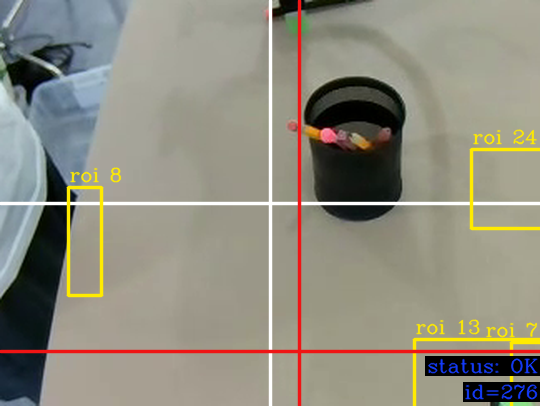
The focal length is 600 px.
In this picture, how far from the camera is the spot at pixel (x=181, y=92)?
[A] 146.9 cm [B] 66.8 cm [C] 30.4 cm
B
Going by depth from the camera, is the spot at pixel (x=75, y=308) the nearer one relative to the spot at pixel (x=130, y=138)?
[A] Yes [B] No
A
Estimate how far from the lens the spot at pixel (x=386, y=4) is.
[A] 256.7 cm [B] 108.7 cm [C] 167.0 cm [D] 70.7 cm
D
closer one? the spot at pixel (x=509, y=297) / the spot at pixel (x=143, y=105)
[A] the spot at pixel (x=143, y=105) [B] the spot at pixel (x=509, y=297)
B
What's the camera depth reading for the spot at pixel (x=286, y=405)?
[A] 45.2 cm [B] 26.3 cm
A
